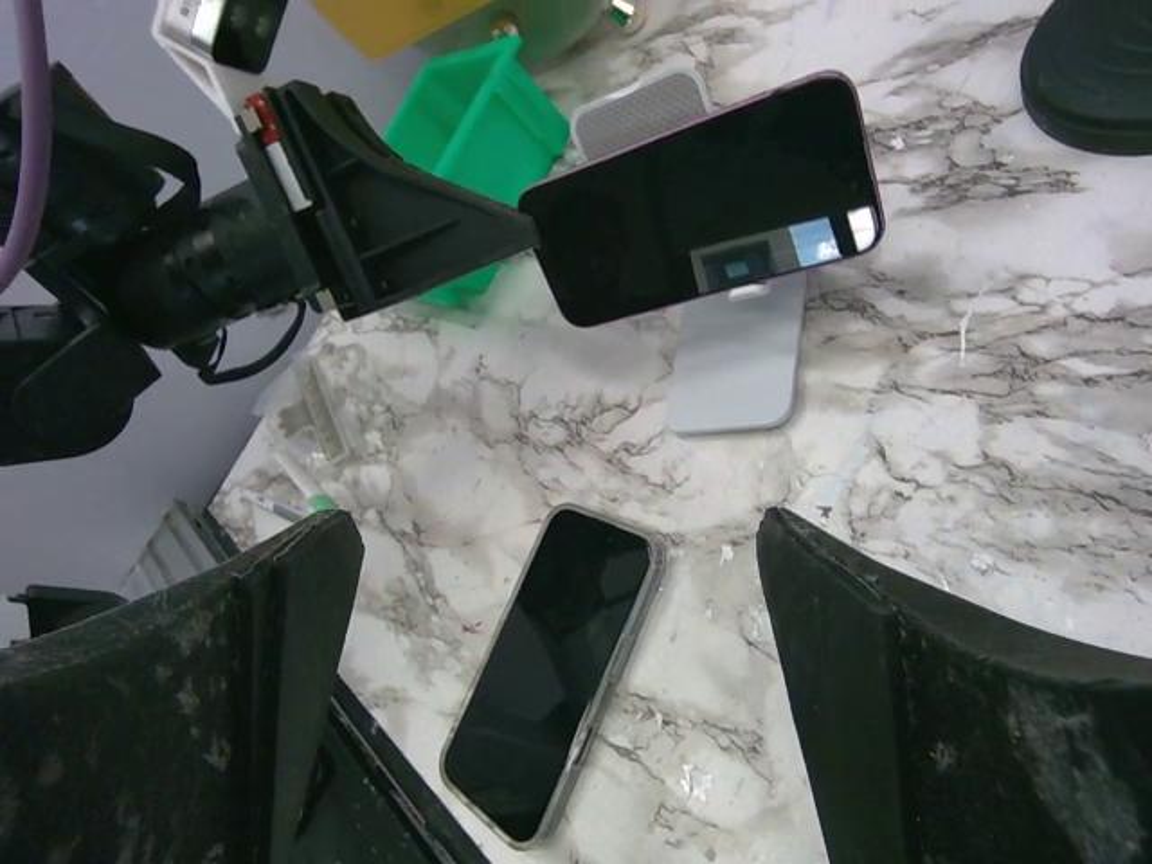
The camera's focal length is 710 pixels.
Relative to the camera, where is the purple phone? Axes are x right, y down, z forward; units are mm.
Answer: (70, -96, 277)
